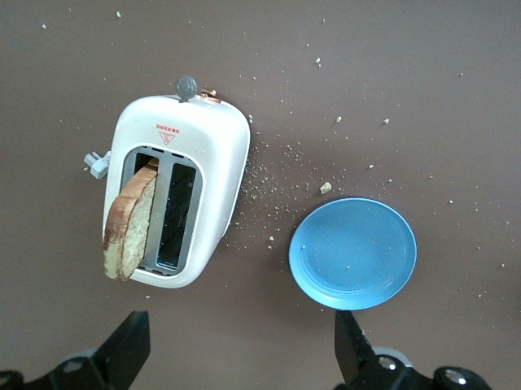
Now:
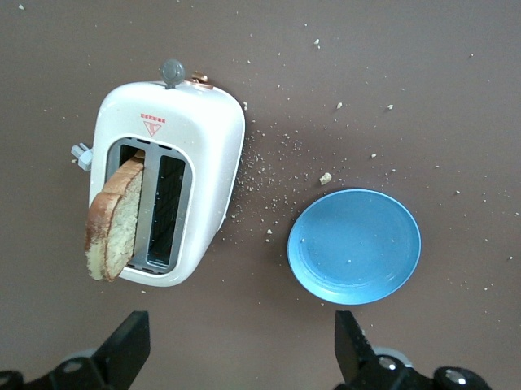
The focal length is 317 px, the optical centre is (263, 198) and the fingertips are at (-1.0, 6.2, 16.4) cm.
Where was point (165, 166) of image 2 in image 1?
[176, 173]
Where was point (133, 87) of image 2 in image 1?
[149, 100]
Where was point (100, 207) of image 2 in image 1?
[119, 209]
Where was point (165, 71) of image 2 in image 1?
[180, 87]
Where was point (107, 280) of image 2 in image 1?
[120, 279]
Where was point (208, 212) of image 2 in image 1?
[216, 217]
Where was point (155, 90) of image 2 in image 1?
[169, 103]
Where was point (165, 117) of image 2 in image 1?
[179, 128]
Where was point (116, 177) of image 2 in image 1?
[133, 182]
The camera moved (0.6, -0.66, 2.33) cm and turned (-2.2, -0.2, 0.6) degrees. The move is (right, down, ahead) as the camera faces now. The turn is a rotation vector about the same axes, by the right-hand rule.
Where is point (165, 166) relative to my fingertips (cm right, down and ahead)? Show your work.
Same point in image 1: (176, 173)
Lens distortion: small, but the shift is too small to rely on once the turn is undone
Depth by eye: about 32.5 cm
Right of the camera = (x - centre x) * depth / focal length = (165 - 263) * 32.5 / 317 = -10.0 cm
Down from the camera = (y - centre y) * depth / focal length = (166 - 198) * 32.5 / 317 = -3.3 cm
From the fingertips = (right, down, depth) - fingertips = (-10.0, -3.3, 32.5) - (-1.0, 6.2, 16.4) = (-9.0, -9.5, 16.1) cm
Would closing now pinch that exact spot? no
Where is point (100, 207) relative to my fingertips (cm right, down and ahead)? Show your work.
Same point in image 1: (119, 209)
Lens distortion: small
With the camera's turn undone = (119, 209) rotated by (2.2, 0.2, -0.6) degrees = (120, 198)
Disparity in x = 120 - 100 = 20 px
Pixels from centre = 120 - 263 = -143 px
Depth = (focal length * move right - pixels from centre * move ahead) / disparity = (317 * 0.6 - (-143) * 2.33) / 20 = (190.2 - (-333.19)) / 20 = 523.39 / 20 = 26.2 cm
Right of the camera = (x - centre x) * depth / focal length = (100 - 263) * 26.2 / 317 = -13.5 cm
Down from the camera = (y - centre y) * depth / focal length = (207 - 198) * 26.2 / 317 = 0.7 cm
From the fingertips = (right, down, depth) - fingertips = (-13.5, 0.7, 26.2) - (-1.0, 6.2, 16.4) = (-12.5, -5.5, 9.8) cm
Would closing now pinch that exact spot? no
